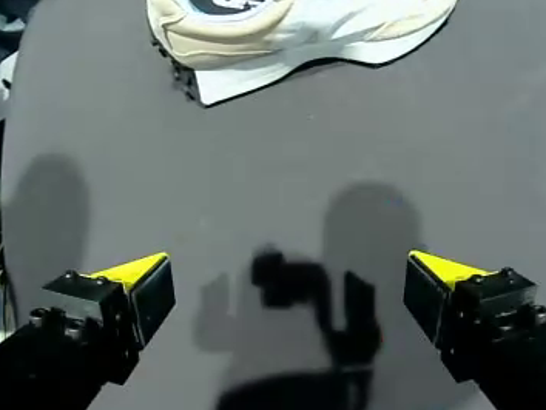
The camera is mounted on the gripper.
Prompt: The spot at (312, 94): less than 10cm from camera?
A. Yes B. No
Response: B

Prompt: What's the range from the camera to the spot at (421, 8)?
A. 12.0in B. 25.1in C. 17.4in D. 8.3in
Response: D

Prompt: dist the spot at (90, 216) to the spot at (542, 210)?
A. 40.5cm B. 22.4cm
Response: A

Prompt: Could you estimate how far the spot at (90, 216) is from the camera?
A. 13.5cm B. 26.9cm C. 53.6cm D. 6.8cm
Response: B

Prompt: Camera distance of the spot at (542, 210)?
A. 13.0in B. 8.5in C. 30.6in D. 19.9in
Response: B

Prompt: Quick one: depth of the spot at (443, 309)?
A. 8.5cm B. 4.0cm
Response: A

